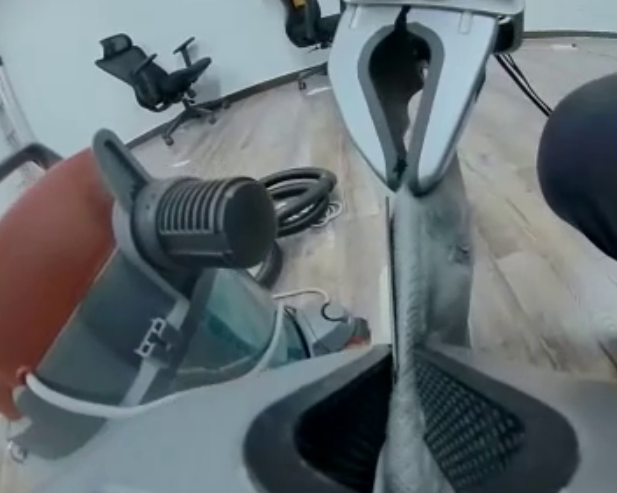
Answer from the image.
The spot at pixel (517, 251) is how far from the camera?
I'd estimate 41.4 centimeters.
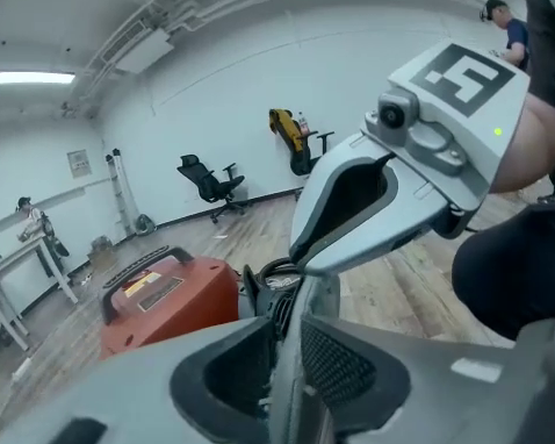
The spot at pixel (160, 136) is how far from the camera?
I'd estimate 266.3 centimeters.
